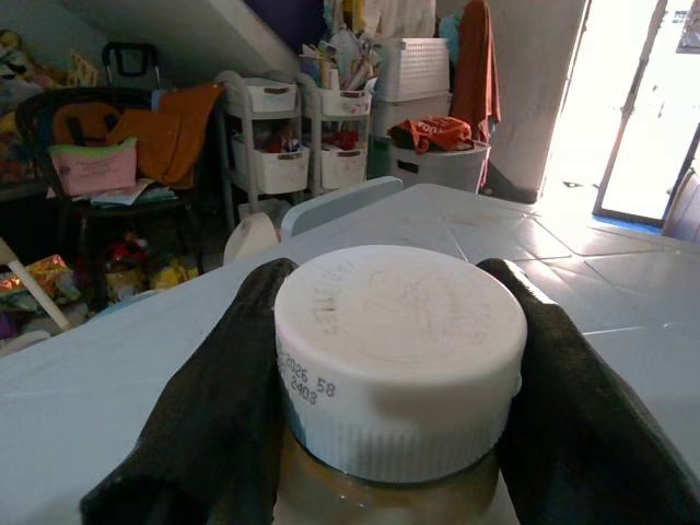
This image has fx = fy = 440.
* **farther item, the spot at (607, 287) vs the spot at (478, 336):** spot at (607, 287)
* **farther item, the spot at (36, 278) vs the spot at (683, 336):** spot at (36, 278)
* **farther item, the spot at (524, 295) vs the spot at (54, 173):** spot at (54, 173)
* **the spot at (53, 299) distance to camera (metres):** 1.335
